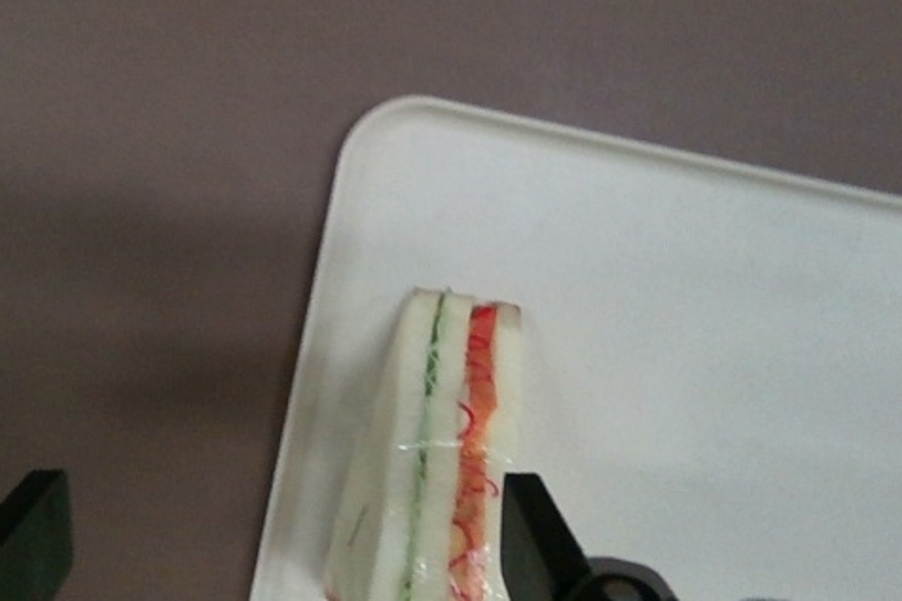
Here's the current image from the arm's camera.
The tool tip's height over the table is 16.6cm.
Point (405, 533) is 8.0cm above the table.
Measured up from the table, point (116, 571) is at 0.0cm.
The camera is 32.4cm above the table.
